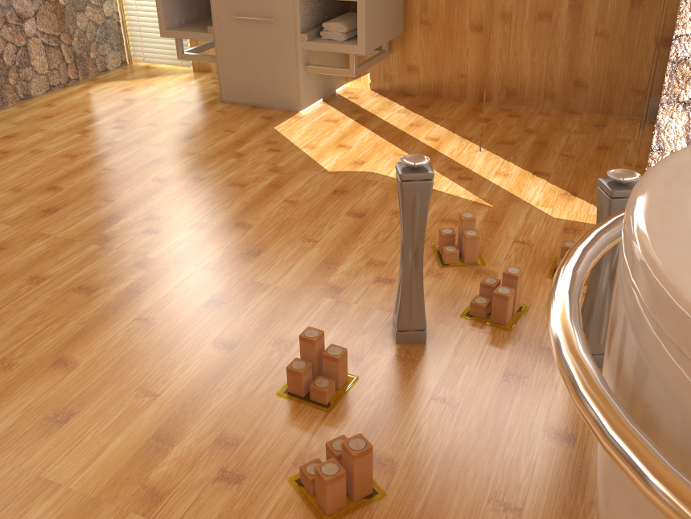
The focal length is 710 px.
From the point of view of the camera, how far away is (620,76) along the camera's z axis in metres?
3.07

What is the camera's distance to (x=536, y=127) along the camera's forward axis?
2989mm

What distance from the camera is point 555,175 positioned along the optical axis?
2.75 meters

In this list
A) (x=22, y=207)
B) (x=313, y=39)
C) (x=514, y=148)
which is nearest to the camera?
(x=22, y=207)

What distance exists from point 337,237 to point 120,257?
0.69 metres

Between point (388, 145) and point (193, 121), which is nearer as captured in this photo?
point (388, 145)

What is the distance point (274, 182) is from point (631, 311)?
6.77 ft

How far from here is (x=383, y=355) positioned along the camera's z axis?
1.76 meters

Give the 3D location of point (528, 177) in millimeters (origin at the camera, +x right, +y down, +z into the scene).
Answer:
(699, -314, 2737)

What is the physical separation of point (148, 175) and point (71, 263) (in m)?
0.71

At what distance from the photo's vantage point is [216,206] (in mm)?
2550

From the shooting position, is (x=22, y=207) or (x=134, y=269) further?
(x=22, y=207)

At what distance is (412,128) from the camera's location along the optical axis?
327 cm

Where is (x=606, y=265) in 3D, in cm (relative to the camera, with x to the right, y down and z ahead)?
(58, 1, 158)

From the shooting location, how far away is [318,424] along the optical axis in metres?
1.54

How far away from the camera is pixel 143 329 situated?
6.15 feet

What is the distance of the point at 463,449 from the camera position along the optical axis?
57.9 inches

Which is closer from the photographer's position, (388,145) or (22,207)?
(22,207)

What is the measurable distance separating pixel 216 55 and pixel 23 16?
3.35ft

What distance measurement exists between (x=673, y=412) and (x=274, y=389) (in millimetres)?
1075

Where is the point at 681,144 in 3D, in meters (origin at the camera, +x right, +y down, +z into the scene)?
(1.01, -0.34, 2.14)

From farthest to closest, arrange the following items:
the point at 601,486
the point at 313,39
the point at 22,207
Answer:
the point at 313,39, the point at 22,207, the point at 601,486

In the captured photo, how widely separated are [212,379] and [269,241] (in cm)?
71
